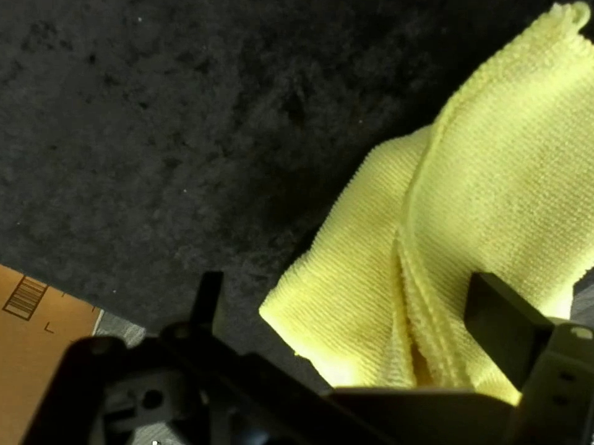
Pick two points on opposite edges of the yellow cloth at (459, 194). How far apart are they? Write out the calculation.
Real size ≈ 7.9 cm
Opposite edges: (386, 142), (577, 279)
Size in the image = sqrt((577 - 386)^2 + (279 - 142)^2) = 235 px
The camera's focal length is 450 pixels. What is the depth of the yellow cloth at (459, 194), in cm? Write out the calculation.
Distance = focal length * real size / size in the image = 450 * 7.9 / 235 = 15.1 cm
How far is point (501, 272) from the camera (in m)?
0.16
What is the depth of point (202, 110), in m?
0.17
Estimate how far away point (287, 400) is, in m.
0.08
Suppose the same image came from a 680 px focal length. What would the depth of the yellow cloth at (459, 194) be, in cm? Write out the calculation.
Distance = focal length * real size / size in the image = 680 * 7.9 / 235 = 22.9 cm
